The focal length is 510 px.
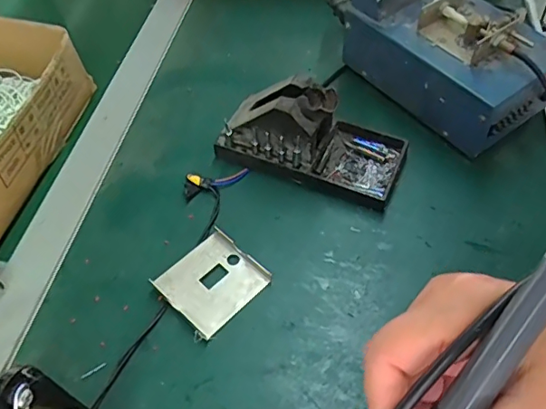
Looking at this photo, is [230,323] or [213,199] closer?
[230,323]

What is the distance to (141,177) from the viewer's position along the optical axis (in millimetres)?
471

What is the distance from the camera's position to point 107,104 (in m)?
0.534

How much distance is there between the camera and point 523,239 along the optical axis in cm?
41.3

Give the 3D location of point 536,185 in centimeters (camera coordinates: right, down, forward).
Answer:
(23.7, -1.7, 44.9)

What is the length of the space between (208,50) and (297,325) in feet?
1.157

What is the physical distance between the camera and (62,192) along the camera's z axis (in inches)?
18.26

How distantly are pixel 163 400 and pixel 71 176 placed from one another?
8.96 inches

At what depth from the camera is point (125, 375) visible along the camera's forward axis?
1.185 ft

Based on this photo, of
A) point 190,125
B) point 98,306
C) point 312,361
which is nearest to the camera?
point 312,361

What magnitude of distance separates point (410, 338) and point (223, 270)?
23.8 centimetres

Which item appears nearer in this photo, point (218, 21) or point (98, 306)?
point (98, 306)

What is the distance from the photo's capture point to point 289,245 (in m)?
0.421

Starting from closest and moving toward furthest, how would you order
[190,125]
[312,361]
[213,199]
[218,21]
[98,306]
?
[312,361], [98,306], [213,199], [190,125], [218,21]

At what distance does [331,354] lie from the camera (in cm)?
36.3

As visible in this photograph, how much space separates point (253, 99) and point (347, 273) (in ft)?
0.630

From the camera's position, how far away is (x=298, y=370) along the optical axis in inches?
14.05

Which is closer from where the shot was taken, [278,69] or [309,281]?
[309,281]

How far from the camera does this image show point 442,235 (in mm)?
419

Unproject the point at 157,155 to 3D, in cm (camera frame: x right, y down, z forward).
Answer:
(-11.0, -4.7, 49.2)

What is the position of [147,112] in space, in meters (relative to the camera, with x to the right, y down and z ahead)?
(-0.128, -0.094, 0.532)

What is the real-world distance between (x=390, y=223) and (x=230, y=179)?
14.8 centimetres

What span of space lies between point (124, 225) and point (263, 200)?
0.119m
